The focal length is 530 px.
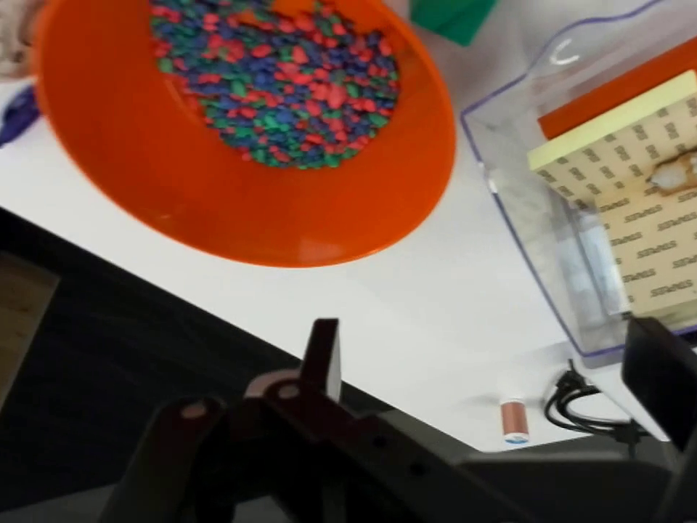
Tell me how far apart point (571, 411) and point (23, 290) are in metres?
1.906

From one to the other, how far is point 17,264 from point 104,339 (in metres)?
0.465

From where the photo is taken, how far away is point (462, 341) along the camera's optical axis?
1.654ft

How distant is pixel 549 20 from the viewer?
0.248 m

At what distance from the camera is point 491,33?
25.5cm

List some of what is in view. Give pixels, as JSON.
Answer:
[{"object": "clear-walled container", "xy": [563, 290]}]

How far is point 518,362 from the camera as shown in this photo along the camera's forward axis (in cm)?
53.5

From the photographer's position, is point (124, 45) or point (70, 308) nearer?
point (124, 45)

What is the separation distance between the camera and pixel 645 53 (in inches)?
9.97

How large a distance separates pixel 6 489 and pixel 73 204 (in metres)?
2.709

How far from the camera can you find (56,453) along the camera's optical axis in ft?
8.622

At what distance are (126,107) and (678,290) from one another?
11.19 inches

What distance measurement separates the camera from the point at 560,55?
0.260 m

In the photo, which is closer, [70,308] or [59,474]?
[70,308]

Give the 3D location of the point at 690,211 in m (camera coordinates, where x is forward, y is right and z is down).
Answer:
(0.257, 0.172, -0.025)

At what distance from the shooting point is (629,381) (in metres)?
0.151

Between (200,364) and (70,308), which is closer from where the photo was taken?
(70,308)

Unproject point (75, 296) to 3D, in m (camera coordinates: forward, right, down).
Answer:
(2.030, -0.995, 0.127)
